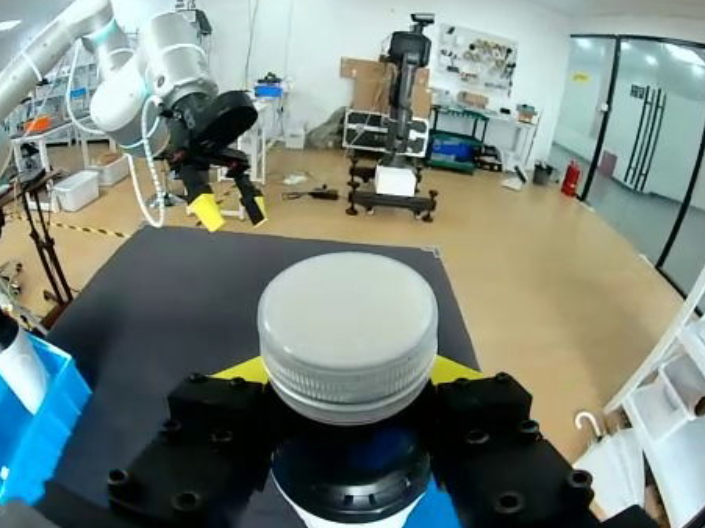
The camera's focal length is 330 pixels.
What distance is the point at 493,242 from the camera at?
Options: 8 ft | 15 ft | 4 ft | 2 ft
Answer: 8 ft
Is it the point at 499,91 or the point at 410,364 that's farther from the camera?
Options: the point at 410,364 | the point at 499,91
Answer: the point at 499,91
Compute the depth of the point at 116,174 in camera coordinates.
Options: 13 ft | 8 ft
Answer: 8 ft
How far into the scene is the point at 526,255, counting from the camera?
Options: 4 ft | 1 ft | 2 ft | 7 ft
Answer: 7 ft
Estimate the camera's range to the point at 321,180.
Options: 10 ft | 5 ft | 19 ft | 37 ft
Answer: 10 ft
The point at 526,255 to the cap near 347,333, how far?
Options: 17 ft | 8 ft
Answer: 8 ft
